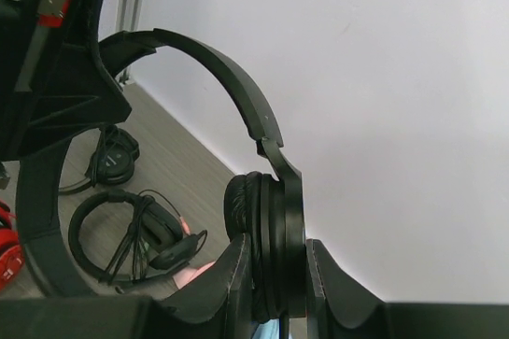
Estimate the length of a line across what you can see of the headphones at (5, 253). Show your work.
Actual span ≈ 10.9 cm
Edge pixels: (5, 204), (5, 285)
Span in the image = 285 − 204 = 81 px
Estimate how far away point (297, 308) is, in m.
0.143
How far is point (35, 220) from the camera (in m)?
0.197
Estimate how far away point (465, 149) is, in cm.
54.2
